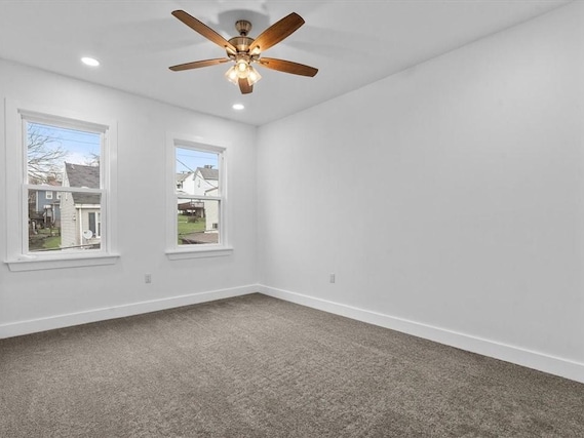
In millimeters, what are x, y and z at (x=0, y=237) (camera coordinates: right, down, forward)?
(-2810, 178, 3095)

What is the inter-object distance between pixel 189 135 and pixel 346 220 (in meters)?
2.41

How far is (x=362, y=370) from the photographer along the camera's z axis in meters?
2.57

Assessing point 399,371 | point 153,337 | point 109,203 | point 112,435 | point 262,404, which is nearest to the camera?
point 112,435

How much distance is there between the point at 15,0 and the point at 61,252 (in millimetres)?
2366

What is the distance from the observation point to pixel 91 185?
12.4 feet

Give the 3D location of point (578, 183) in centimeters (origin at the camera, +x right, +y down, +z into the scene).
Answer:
(204, -26, 249)

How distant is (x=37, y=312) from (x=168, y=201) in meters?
1.85

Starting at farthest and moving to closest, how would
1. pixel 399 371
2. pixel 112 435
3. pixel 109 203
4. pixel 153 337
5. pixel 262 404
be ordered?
pixel 109 203 > pixel 153 337 > pixel 399 371 > pixel 262 404 > pixel 112 435

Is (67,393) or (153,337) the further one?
(153,337)

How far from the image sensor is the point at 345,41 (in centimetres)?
293

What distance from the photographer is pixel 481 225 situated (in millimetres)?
2947

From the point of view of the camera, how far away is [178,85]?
12.3ft

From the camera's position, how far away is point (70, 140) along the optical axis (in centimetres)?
366

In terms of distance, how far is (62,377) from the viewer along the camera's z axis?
93.0 inches

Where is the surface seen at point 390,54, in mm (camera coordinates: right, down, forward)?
(919, -1541, 3180)

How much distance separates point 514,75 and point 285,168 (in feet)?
9.37

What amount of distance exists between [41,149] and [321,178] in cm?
321

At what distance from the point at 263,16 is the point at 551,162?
8.02 feet

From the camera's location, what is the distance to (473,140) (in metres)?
3.00

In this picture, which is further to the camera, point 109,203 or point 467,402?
point 109,203

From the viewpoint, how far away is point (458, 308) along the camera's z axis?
10.2 feet
